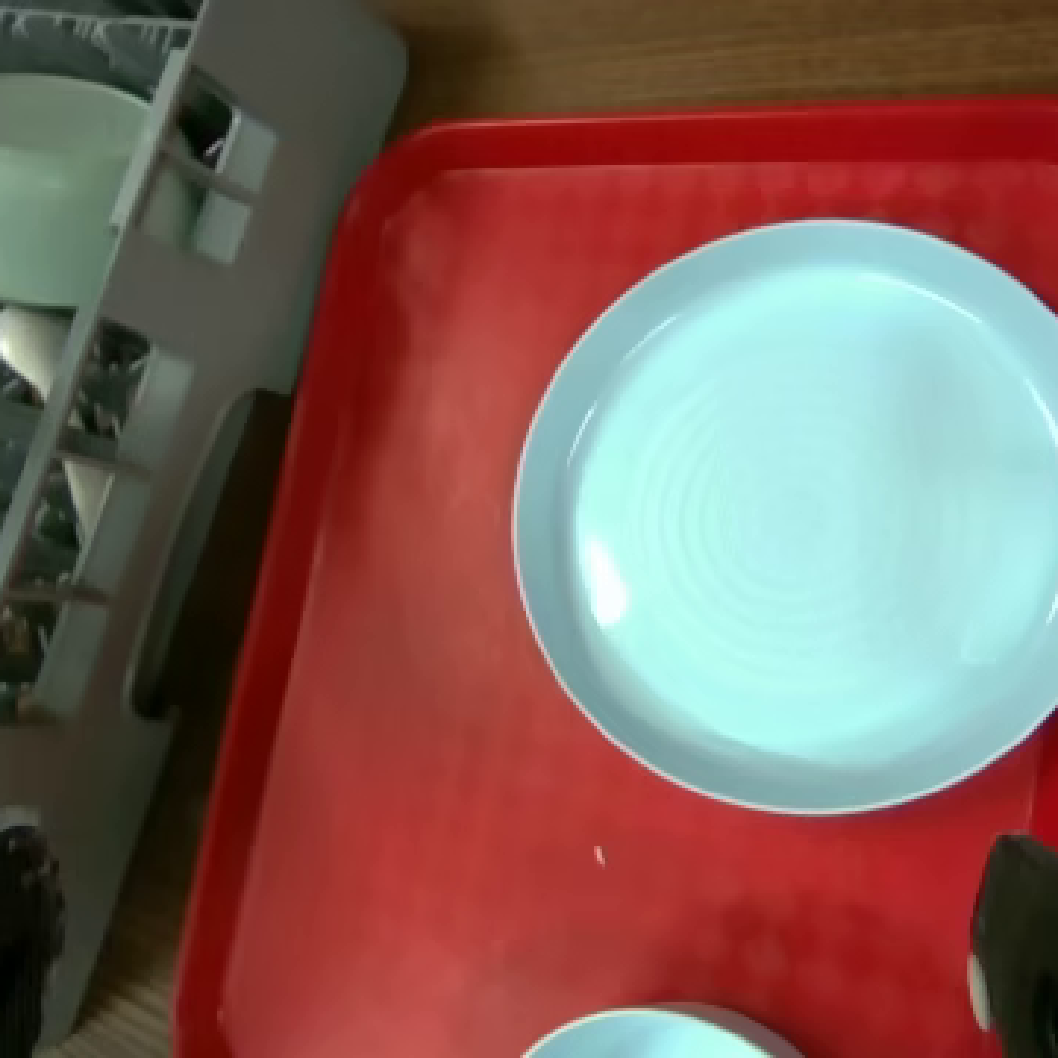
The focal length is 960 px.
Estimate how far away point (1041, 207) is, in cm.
29.4
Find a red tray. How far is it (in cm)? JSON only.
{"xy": [462, 886], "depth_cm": 34.4}
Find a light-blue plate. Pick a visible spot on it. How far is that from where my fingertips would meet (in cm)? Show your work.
Where the fingertips would meet: at (515, 875), depth ≈ 9.5 cm
Light-blue plate: at (824, 501), depth ≈ 30.6 cm
Forward = object depth − fingertip depth = 30.6 − 9.5 = 21.1 cm
Right of the fingertips ≈ 9.9 cm
Down from the fingertips ≈ -4.3 cm
Straight-line distance = √(forward² + right² + down²) = √(21.1² + 9.9² + (-4.3)²) = 23.7 cm
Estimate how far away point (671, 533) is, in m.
0.325
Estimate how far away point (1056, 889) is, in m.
0.082
